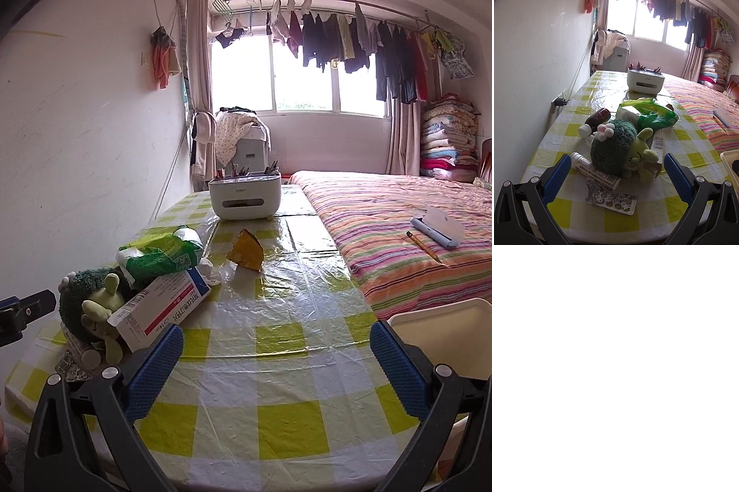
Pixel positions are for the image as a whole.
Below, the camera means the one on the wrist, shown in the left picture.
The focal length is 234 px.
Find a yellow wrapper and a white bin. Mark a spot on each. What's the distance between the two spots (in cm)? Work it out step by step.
Yellow wrapper: pixel (246, 252), depth: about 40.2 cm
White bin: pixel (466, 341), depth: about 27.7 cm
Offset in the image plane: about 40.2 cm
Depth offset = 40.2 - 27.7 = 12.5 cm
Distance = sqrt(offset in the image plane^2 + depth offset^2) = sqrt(40.2^2 + 12.5^2) = 42.1 cm
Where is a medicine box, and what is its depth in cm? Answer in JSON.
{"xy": [163, 307], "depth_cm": 24.8}
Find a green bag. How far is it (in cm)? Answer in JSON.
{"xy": [163, 253], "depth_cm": 27.5}
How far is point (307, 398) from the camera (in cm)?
18.8
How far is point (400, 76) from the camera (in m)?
1.670
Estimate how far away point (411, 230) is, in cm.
51.0
